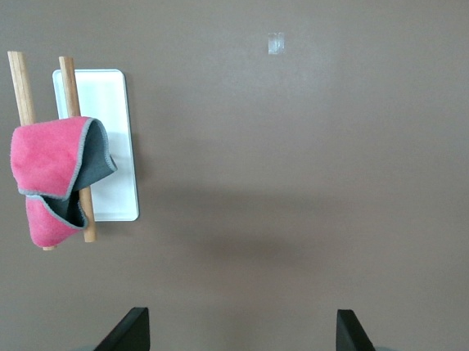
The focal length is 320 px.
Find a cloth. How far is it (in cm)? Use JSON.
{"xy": [60, 156], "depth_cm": 38.1}
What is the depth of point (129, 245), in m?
0.549
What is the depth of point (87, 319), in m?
0.581
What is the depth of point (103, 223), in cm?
54.0
